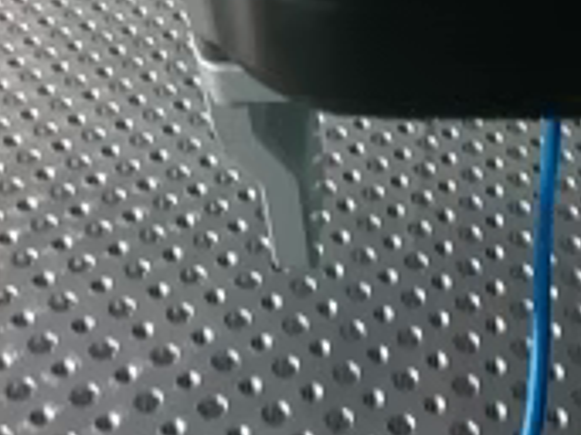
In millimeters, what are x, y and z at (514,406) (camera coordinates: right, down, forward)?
(73, 61, 330)

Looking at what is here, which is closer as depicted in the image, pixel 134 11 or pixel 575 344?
pixel 575 344

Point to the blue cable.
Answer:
(535, 344)

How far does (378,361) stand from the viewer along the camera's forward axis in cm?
35.1

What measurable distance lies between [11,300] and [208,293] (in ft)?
0.216

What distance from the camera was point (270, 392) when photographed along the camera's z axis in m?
0.335

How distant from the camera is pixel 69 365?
1.140ft

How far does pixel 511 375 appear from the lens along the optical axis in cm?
34.0

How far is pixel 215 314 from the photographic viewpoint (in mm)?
363

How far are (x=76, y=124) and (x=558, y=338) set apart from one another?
0.226 meters

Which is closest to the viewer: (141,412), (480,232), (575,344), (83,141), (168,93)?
(141,412)

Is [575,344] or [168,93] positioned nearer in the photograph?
[575,344]

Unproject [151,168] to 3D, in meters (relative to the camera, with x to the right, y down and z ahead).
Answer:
(-0.056, -0.020, 0.429)

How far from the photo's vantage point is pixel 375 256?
0.388 m

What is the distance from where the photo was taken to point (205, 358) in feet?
1.138

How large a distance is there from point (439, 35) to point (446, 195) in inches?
13.30

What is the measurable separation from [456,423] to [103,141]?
202mm

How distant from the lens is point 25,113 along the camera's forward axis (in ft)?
1.514
